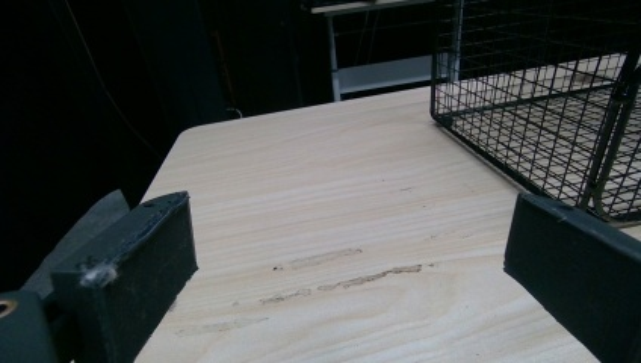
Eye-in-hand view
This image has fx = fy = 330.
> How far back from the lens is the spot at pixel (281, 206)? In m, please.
The spot at pixel (281, 206) sits about 0.273 meters away.
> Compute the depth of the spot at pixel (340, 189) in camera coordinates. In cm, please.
It's about 28.5 centimeters away.
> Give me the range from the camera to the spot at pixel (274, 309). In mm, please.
I'd say 183 millimeters.
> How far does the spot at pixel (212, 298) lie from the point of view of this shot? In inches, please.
Around 7.7 inches.
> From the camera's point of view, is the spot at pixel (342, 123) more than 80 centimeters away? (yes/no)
no
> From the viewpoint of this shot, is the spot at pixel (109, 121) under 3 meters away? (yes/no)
yes
